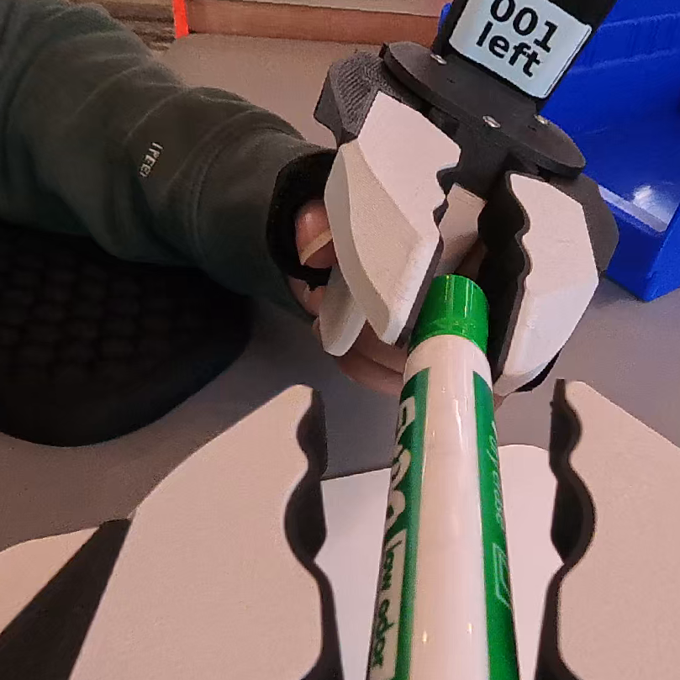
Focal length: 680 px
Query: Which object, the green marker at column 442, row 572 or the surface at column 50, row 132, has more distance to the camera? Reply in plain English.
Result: I'd go with the surface at column 50, row 132.
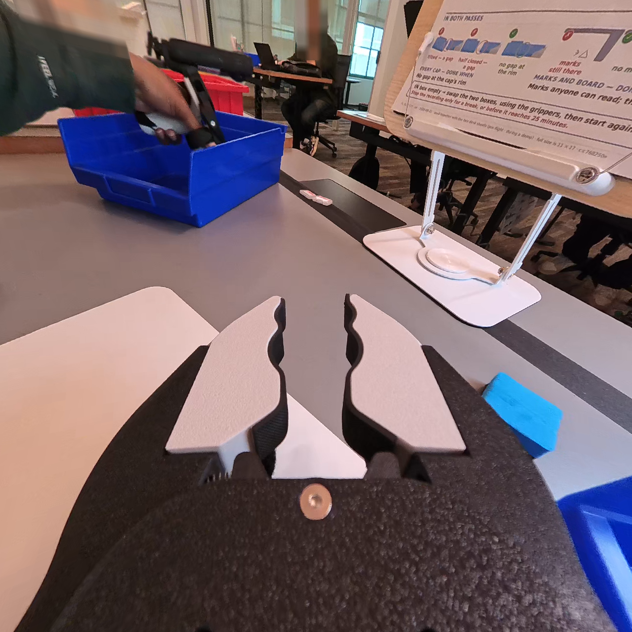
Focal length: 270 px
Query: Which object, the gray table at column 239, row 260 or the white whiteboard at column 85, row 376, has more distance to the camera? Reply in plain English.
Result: I'd go with the gray table.
